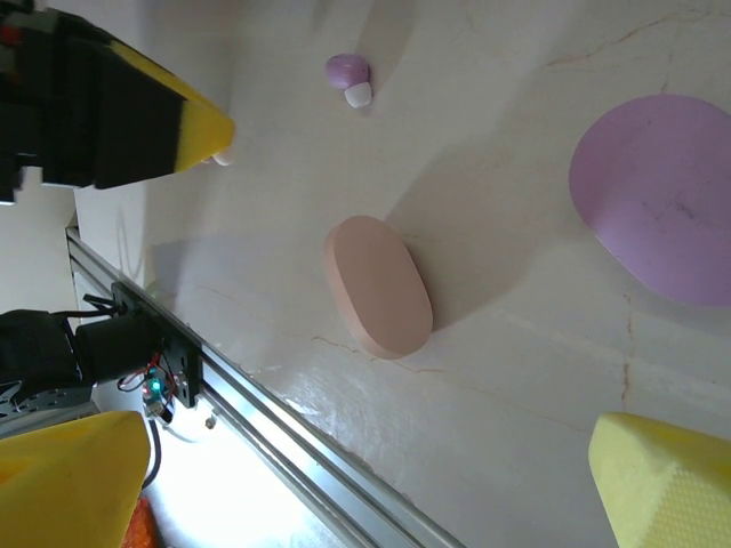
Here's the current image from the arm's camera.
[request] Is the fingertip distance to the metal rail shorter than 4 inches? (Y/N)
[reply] N
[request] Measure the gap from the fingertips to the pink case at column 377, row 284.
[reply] 3.4 inches
